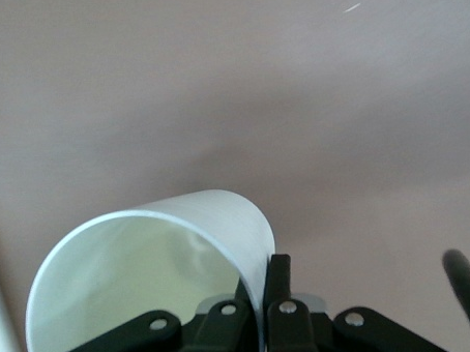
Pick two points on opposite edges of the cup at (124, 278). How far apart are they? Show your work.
True size ~ 7.1 cm
Endpoints: (36, 277), (264, 280)
Apparent size = sqrt((264 - 36)**2 + (280 - 277)**2) = 228 px
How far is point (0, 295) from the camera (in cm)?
33.5
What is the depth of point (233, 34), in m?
0.293
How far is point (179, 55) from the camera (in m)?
0.297
